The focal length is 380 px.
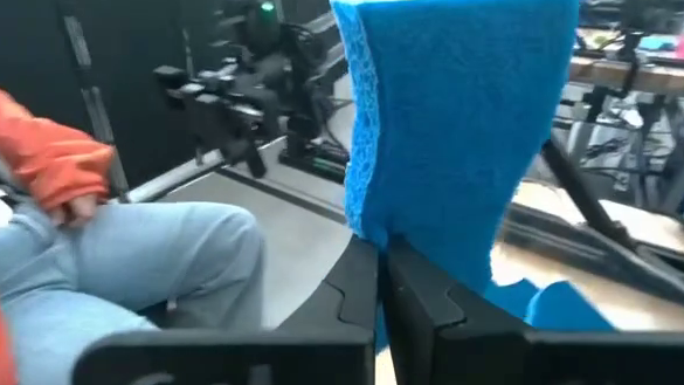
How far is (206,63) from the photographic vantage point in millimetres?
2225

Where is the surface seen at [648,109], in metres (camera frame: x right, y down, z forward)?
(1.948, -0.528, 2.417)

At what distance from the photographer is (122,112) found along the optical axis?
187.7cm

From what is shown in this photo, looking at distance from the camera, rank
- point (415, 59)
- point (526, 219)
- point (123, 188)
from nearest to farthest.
point (415, 59) → point (526, 219) → point (123, 188)

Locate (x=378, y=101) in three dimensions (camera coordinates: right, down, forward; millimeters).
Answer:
(8, -21, 87)

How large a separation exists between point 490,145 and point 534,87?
17mm

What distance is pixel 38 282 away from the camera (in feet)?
1.703

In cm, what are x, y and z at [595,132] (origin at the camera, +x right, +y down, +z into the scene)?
(161.4, -38.0, 241.7)

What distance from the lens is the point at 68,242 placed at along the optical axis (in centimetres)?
56.5

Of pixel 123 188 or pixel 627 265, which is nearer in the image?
pixel 627 265

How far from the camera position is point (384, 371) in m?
0.324

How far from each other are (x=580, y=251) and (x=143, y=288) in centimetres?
63.1

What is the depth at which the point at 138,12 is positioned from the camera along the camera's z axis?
1.801m

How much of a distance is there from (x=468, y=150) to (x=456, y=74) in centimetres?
2.0

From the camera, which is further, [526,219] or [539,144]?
[526,219]

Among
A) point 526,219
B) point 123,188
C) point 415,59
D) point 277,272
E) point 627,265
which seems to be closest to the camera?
point 415,59

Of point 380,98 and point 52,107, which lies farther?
point 52,107

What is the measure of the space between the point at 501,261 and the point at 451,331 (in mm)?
431

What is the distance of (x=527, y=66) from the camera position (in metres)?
0.089

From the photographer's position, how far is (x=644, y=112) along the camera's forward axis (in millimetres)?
2452

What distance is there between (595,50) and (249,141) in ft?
5.222

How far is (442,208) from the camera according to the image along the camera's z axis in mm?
103

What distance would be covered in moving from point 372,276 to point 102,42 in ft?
6.896
